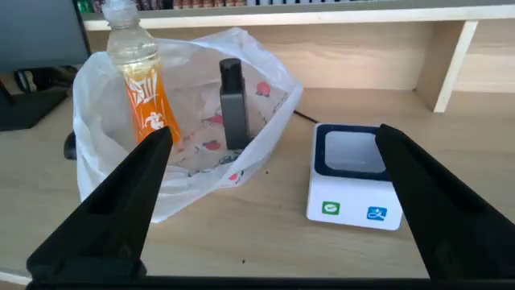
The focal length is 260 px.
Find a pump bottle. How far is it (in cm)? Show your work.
Pixel: (233, 109)
Edge pixels: (228, 59), (239, 149)
Size in the image = sqrt((239 - 228)^2 + (149 - 59)^2) = 91 px
Physical size ≈ 14.3 cm
Depth = focal length * physical size / size in the image = 260 * 14.3 / 91 = 40.9 cm
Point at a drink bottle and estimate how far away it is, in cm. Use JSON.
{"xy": [144, 89], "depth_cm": 36.2}
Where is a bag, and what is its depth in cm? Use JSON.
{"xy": [105, 89], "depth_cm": 39.2}
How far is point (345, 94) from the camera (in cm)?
59.3
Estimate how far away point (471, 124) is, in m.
0.47
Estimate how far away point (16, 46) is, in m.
0.53
